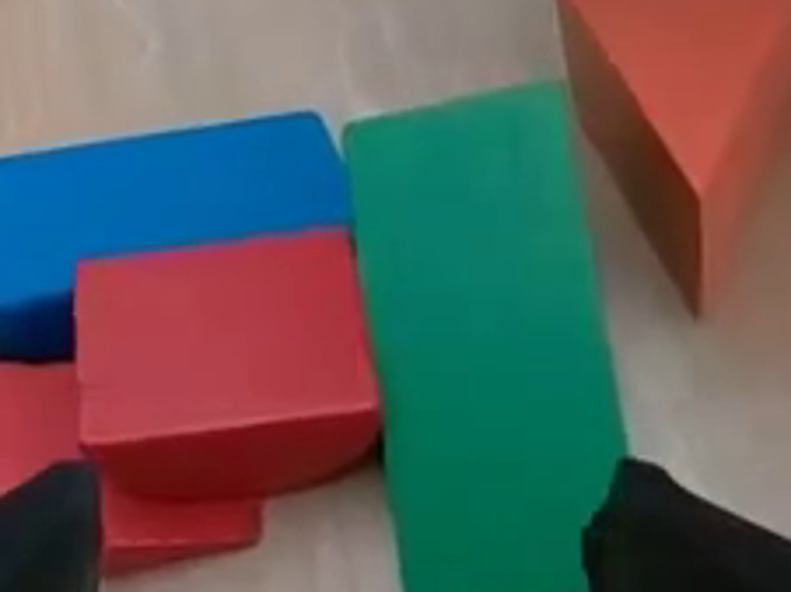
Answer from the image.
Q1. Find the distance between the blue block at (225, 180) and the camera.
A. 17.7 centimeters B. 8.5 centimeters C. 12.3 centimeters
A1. A.

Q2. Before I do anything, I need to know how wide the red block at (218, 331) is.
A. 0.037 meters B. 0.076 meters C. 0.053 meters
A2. A.

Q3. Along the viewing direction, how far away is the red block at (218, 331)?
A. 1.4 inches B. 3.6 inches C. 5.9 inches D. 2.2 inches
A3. C.

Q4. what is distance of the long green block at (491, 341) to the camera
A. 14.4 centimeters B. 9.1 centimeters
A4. A.

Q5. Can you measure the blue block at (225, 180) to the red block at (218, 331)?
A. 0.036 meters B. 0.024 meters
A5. A.

